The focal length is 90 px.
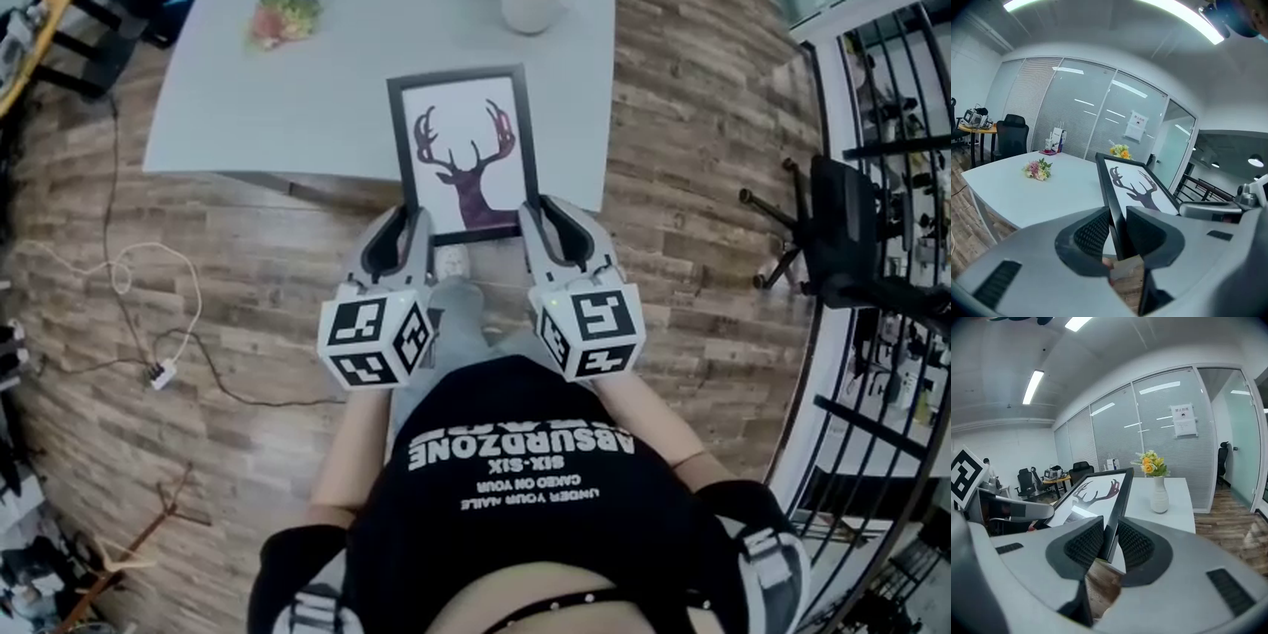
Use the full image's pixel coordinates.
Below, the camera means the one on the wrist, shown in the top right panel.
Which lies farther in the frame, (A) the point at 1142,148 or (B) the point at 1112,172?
(A) the point at 1142,148

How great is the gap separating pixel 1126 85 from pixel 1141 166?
5.823 feet

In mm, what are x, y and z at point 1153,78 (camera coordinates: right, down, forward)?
(813, -1570, 1366)

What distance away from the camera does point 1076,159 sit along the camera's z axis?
42.22 inches

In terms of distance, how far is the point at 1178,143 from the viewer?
1.874m

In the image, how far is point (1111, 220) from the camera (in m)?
0.106

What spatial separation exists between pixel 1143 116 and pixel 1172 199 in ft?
5.460

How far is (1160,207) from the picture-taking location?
135 mm

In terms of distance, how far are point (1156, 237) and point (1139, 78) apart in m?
2.053

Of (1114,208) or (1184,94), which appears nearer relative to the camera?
(1114,208)

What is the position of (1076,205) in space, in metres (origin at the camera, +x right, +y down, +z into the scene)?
(-0.152, 0.215, 0.396)

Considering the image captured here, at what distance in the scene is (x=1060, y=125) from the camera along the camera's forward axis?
4.965 feet

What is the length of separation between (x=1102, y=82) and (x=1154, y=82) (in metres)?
1.004

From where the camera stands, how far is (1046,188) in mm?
420

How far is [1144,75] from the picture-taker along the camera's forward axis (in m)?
1.356

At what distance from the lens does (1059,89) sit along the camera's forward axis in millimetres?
1377

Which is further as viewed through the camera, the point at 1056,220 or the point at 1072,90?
the point at 1072,90

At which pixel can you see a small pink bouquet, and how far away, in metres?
(1036,169), 0.452 metres
